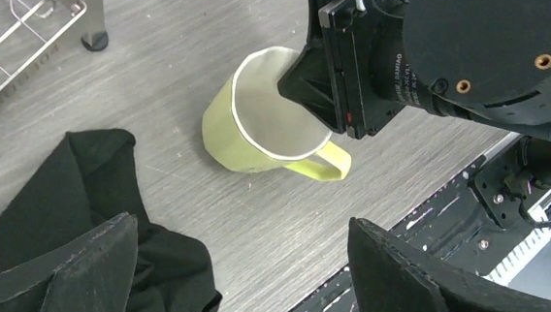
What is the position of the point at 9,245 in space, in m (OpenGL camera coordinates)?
(-0.179, -0.060, -0.267)

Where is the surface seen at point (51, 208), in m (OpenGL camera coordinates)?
(-0.157, -0.037, -0.282)

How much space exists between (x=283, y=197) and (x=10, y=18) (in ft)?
0.950

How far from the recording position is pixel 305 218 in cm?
40.6

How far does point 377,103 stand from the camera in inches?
10.19

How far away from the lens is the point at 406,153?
1.519 ft

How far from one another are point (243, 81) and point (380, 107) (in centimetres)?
11.4

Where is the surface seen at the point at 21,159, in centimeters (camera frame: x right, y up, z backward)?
(-20.8, -0.3, -32.9)

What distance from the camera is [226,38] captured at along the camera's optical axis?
16.44 inches

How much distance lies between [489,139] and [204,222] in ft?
1.152

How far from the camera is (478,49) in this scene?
135 mm

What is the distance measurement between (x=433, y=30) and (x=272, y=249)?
28.0 cm

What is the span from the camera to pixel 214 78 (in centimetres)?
40.4

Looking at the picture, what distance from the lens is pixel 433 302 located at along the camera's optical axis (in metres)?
0.082

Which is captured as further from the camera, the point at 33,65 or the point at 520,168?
the point at 520,168

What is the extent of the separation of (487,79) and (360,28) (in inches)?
4.06

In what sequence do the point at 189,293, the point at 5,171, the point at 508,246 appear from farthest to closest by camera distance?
the point at 508,246 → the point at 5,171 → the point at 189,293

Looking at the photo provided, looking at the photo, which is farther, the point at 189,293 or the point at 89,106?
the point at 89,106

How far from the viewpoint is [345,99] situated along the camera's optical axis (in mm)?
262

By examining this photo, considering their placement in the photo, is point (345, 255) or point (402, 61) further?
point (345, 255)

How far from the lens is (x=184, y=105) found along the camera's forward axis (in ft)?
1.273

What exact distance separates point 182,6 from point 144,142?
0.143 meters

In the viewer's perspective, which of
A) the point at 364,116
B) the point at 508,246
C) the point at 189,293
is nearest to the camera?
the point at 364,116
